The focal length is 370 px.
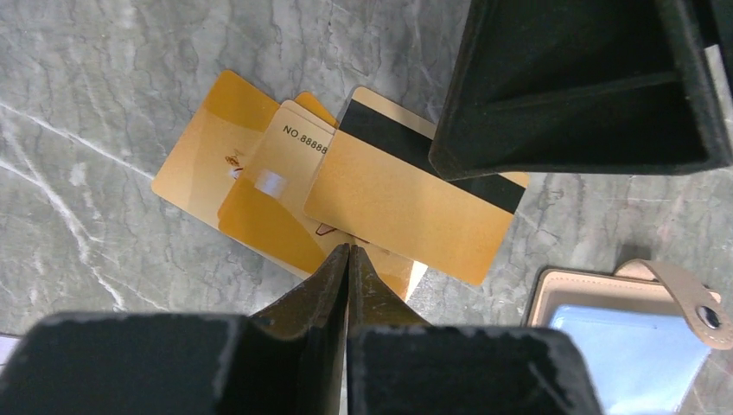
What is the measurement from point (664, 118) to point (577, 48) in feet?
0.078

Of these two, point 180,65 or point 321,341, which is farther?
point 180,65

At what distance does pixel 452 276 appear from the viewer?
169 mm

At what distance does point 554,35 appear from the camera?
3.31 inches

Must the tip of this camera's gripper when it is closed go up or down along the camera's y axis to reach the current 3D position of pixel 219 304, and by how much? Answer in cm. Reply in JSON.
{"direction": "down", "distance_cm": 2.2}

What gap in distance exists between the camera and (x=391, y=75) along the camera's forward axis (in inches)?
5.69

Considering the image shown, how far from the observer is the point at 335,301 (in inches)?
3.62

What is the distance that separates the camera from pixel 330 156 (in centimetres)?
14.5

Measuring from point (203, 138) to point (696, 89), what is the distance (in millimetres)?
139

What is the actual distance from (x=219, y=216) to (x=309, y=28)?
0.078 m

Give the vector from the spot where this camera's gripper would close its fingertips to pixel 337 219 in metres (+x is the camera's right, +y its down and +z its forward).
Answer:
(-0.005, -0.014, 0.001)

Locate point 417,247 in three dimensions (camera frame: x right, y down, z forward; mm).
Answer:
(22, 16, 156)

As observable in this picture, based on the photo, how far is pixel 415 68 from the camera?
145 millimetres

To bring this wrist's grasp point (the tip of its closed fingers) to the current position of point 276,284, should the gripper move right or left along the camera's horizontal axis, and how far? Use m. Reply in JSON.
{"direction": "left", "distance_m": 0.031}

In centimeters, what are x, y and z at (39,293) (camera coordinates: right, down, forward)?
(-12.6, 3.2, 14.2)

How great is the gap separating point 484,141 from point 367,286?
0.057 meters

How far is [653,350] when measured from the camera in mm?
184

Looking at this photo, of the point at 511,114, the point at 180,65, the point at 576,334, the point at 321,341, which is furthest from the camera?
the point at 576,334

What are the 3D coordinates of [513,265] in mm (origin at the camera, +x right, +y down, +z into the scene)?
(69, 26, 173)

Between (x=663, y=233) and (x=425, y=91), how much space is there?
0.463ft

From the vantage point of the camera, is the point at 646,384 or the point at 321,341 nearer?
the point at 321,341

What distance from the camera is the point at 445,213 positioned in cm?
15.6

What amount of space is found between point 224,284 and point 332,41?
0.345ft

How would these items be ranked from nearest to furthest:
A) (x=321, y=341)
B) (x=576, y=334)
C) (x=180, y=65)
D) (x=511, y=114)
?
(x=321, y=341) < (x=511, y=114) < (x=180, y=65) < (x=576, y=334)

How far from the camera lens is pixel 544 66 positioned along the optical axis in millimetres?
90

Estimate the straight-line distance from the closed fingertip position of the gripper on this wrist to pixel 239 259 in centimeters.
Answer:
4.6

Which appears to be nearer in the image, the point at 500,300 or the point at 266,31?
the point at 266,31
